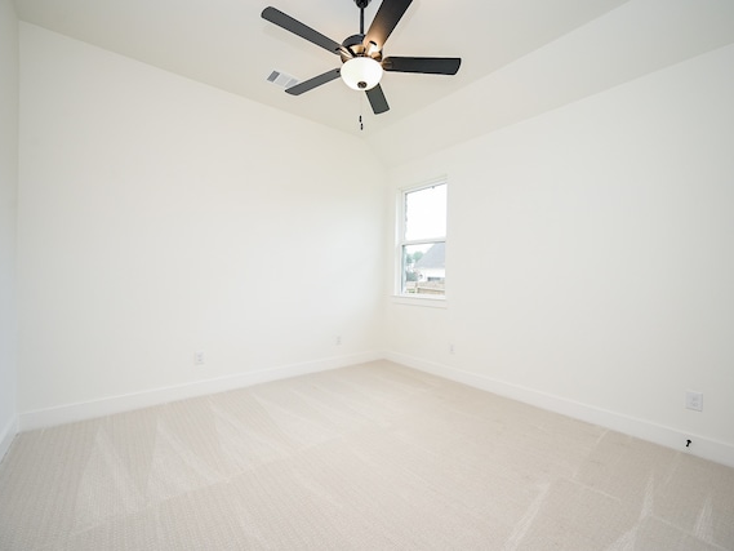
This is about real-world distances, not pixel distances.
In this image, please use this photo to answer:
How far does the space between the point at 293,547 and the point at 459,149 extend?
361 centimetres

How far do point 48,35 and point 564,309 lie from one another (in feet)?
14.8

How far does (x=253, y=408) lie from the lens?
9.07ft

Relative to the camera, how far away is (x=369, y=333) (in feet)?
14.2

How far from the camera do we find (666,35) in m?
2.03

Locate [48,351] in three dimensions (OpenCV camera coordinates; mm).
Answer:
(-2337, 559, 2411)

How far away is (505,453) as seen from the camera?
209 cm

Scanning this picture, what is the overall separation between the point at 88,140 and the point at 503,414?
13.1ft

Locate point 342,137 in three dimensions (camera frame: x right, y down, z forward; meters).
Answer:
(-0.30, -1.72, 4.02)

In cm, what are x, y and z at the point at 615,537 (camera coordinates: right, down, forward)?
(111, 117, 141)

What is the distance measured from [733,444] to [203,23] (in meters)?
4.45

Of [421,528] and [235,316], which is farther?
[235,316]

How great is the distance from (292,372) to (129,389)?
57.4 inches

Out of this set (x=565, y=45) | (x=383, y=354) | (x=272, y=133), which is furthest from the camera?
(x=383, y=354)

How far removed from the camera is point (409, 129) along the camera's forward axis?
370 centimetres

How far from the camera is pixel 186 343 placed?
2.98 meters

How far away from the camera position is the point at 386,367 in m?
4.02

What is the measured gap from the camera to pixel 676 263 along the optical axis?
2155mm

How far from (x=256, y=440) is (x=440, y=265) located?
2636 millimetres

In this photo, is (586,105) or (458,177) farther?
(458,177)

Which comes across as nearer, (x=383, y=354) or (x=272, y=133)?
(x=272, y=133)

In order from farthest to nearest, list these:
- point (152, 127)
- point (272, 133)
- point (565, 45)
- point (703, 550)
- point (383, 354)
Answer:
point (383, 354)
point (272, 133)
point (152, 127)
point (565, 45)
point (703, 550)

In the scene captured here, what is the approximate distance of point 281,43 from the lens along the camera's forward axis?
8.07ft
